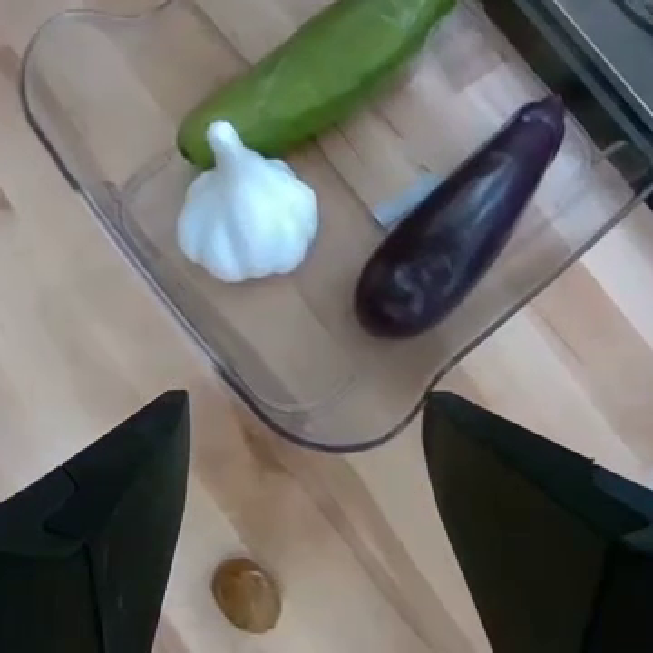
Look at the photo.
**Relative to the claw's center line in the wrist camera, how far up or down is the green cucumber located at (331, 66)?
a. 7.2cm down b. 7.2cm up**
b. 7.2cm up

**how far do the fingers have to go forward to get to the purple eggplant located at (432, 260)
a. 15.0cm b. 3.7cm c. 7.4cm**
a. 15.0cm

**Which way, and how far, should the hand shift sideways to be centered on the green cucumber located at (331, 66) (centimeters)?**
1.8cm to the right

**How much does the wrist need to advance for the fingertips to be even with the green cucumber located at (331, 66)?
a. 36.5cm b. 70.3cm c. 18.9cm**
c. 18.9cm

**The purple eggplant sideways from the fingers: how far?
a. 6.0cm to the right b. 6.0cm to the left**
a. 6.0cm to the right

